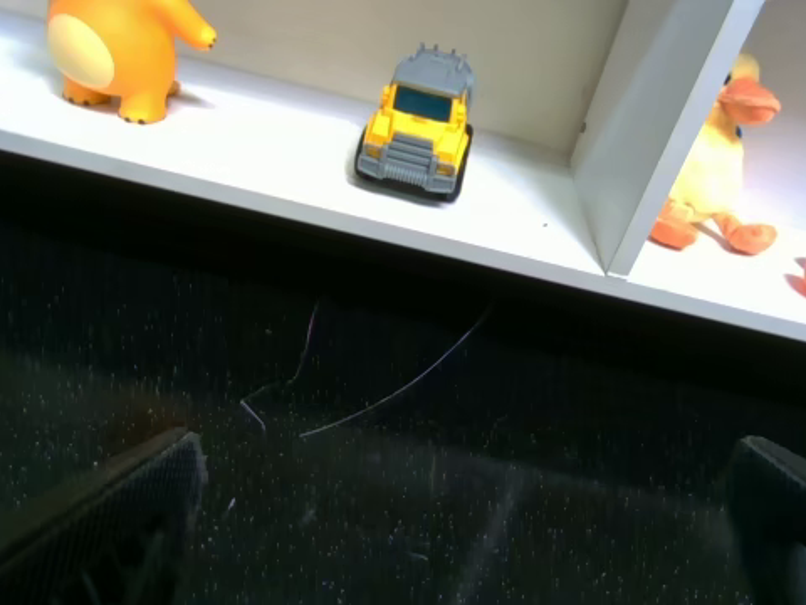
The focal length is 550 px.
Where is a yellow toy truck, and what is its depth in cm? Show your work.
Pixel: (418, 131)
Endpoints: (404, 184), (443, 52)
Size in the image = sqrt((443 - 404)**2 + (184 - 52)**2) = 138 px
Actual size ~ 7.6 cm
Distance = focal length * actual size / size in the image = 550 * 7.6 / 138 = 30.3 cm
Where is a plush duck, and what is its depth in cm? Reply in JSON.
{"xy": [706, 190], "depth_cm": 34.2}
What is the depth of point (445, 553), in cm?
24.8
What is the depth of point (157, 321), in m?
0.327
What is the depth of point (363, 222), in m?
0.294
